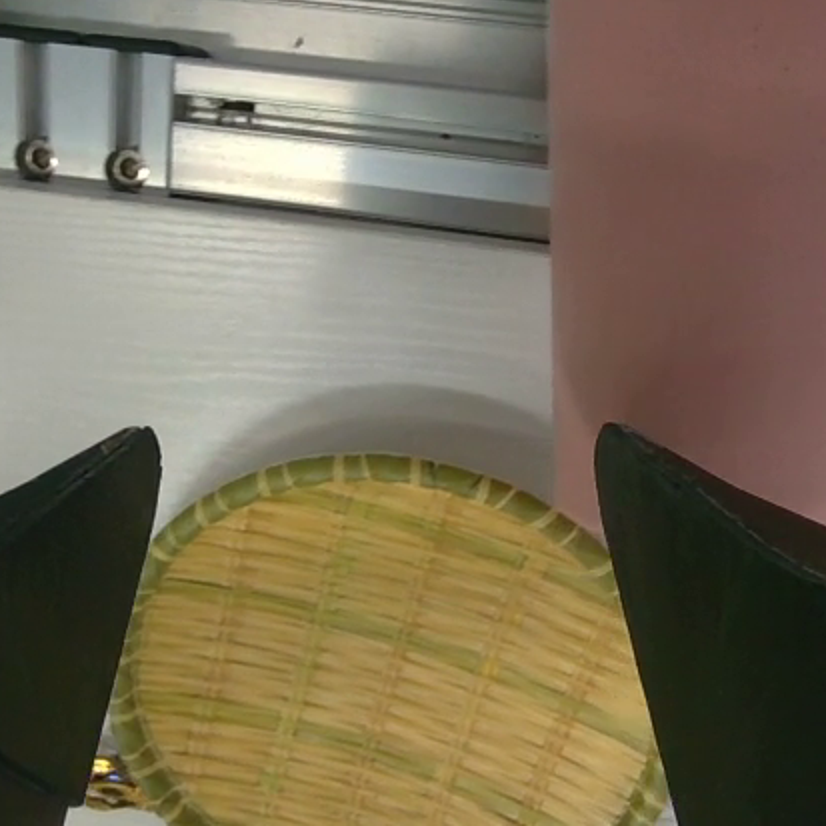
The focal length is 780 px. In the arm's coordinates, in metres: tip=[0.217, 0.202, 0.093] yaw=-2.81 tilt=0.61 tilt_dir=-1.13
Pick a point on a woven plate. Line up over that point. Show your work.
Woven plate: at (389, 647)
Spot straight below the gripper: (397, 339)
Offset right in the picture ≈ -0.002 m
Offset up in the picture ≈ -0.100 m
Picture right, in the arm's axes = (cos(yaw), sin(yaw)) = (cos(-2.81), sin(-2.81)) = (-0.946, -0.326)
Picture up, in the arm's axes = (-sin(yaw), cos(yaw)) = (0.326, -0.946)
Move = offset right * picture right + offset up * picture up = -0.002 * (-0.946, -0.326) + (-0.100) * (0.326, -0.946) = (-0.031, 0.095) m
Target = tip + move = (0.217, 0.202) + (-0.031, 0.095) = (0.186, 0.297) m
Distance to move = sqrt((-0.031)^2 + 0.095^2) = 0.100 m
Lined up to begin with (within 0.02 m)? 0.100 >= 0.02, so no
